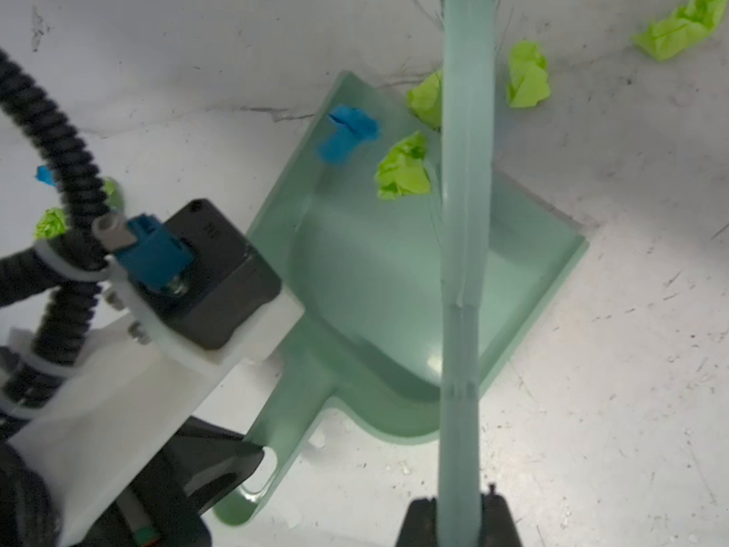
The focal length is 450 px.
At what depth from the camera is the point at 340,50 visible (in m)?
0.251

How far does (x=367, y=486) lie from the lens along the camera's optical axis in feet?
0.845

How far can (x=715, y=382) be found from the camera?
0.174 meters

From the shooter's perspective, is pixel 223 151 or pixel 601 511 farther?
pixel 223 151

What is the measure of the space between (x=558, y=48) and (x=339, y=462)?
233 mm

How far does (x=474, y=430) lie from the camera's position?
8.2 cm

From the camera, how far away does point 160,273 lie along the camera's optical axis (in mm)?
140

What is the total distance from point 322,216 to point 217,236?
11.5 centimetres

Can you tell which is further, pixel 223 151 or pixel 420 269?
pixel 223 151

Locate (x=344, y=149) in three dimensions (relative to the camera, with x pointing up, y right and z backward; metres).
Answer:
(0.062, -0.009, -0.248)

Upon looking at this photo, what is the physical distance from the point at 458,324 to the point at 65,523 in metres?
0.130

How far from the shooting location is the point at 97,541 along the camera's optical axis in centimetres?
15.0

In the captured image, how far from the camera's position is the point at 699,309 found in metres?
0.175

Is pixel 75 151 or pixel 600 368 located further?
pixel 600 368

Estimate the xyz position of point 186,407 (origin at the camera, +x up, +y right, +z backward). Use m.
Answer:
(-0.038, -0.052, -0.155)

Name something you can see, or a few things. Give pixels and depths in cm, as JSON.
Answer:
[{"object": "dustpan", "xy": [374, 261], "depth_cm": 24.8}, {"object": "brush", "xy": [465, 150], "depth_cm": 8.5}]

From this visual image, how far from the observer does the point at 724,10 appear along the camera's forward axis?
0.165 metres

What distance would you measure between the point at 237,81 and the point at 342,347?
0.516ft
